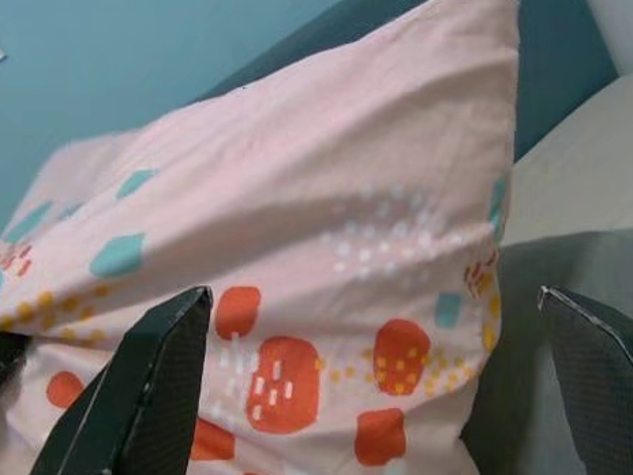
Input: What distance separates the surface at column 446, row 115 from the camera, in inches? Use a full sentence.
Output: The surface at column 446, row 115 is at a depth of 12.2 in.
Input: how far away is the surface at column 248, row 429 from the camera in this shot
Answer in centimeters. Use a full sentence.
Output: From the viewpoint of this photo, the surface at column 248, row 429 is 26.0 cm away.
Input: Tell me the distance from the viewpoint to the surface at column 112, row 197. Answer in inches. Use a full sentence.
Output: From the viewpoint of this photo, the surface at column 112, row 197 is 11.8 in away.
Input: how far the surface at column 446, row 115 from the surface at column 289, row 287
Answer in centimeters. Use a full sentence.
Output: The distance of the surface at column 446, row 115 from the surface at column 289, row 287 is about 13.2 cm.
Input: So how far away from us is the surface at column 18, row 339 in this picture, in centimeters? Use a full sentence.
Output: The z-distance from the camera to the surface at column 18, row 339 is 25.9 cm.
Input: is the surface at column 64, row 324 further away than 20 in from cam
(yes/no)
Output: no
